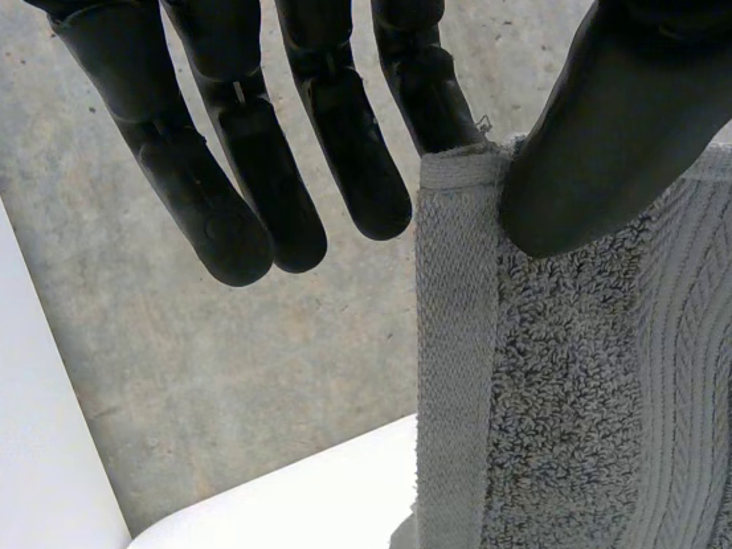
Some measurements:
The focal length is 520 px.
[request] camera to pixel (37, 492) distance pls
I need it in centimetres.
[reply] approx. 46 centimetres
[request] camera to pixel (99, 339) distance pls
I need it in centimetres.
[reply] approx. 61 centimetres
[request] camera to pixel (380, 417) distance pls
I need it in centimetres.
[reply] approx. 64 centimetres
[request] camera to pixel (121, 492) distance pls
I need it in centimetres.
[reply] approx. 60 centimetres
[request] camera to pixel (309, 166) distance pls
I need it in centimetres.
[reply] approx. 64 centimetres
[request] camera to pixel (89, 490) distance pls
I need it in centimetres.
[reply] approx. 54 centimetres
